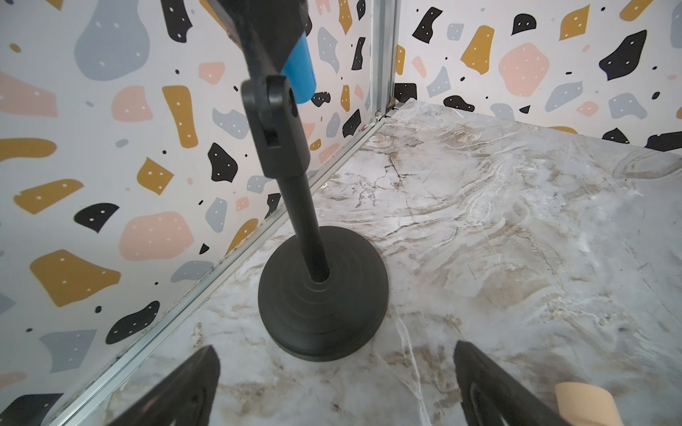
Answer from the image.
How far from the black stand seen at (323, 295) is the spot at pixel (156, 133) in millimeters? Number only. 189
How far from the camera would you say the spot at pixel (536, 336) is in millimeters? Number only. 174
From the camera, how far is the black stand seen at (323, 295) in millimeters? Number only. 192
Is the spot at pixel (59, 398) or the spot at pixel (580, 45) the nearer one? spot at pixel (59, 398)
